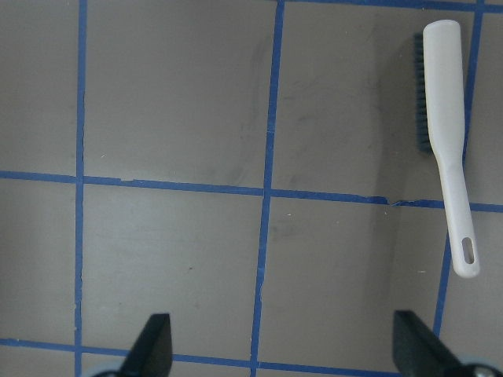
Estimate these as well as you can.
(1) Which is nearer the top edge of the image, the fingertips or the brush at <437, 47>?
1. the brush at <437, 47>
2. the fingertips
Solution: 1.
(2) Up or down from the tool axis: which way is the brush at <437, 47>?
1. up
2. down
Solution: 1.
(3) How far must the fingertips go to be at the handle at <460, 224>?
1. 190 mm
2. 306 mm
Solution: 2.
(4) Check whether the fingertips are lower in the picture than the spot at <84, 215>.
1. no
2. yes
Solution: 2.
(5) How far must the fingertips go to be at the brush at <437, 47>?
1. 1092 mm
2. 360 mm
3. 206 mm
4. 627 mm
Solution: 2.
